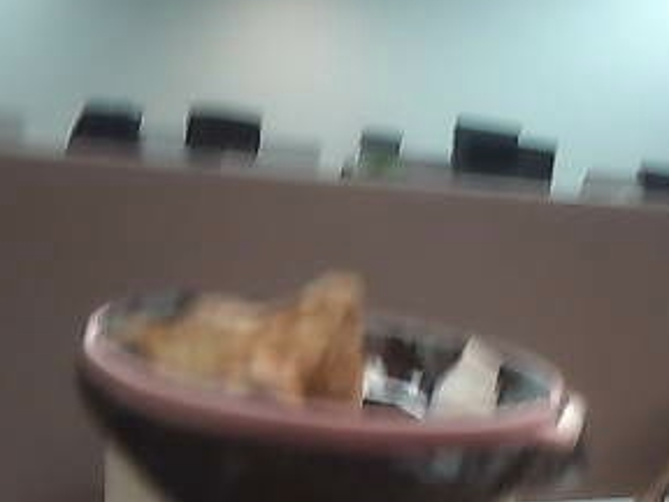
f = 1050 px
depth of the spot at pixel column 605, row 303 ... 109.7 cm
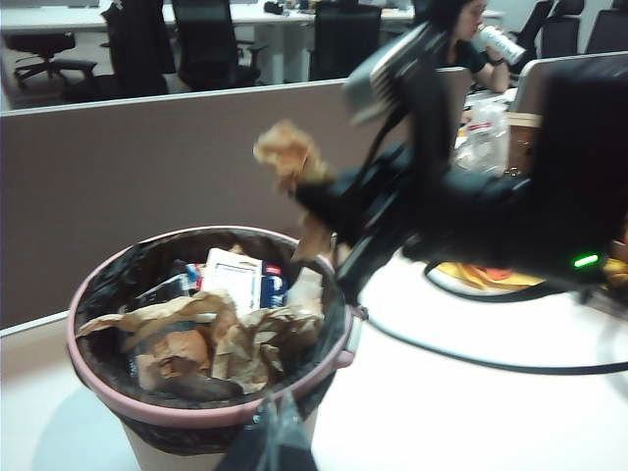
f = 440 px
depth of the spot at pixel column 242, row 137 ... 72.0 cm
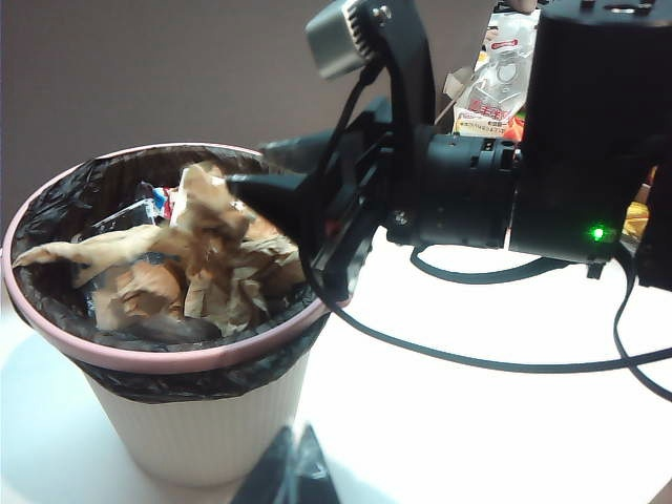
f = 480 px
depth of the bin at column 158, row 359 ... 28.2 cm
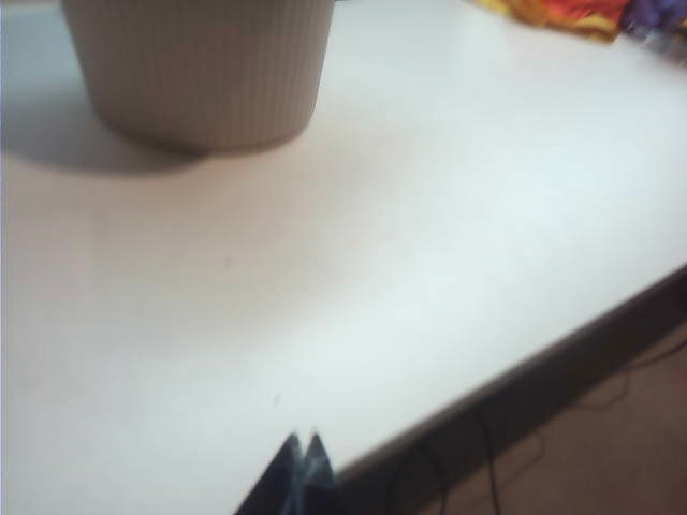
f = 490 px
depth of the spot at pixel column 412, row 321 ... 29.3 cm
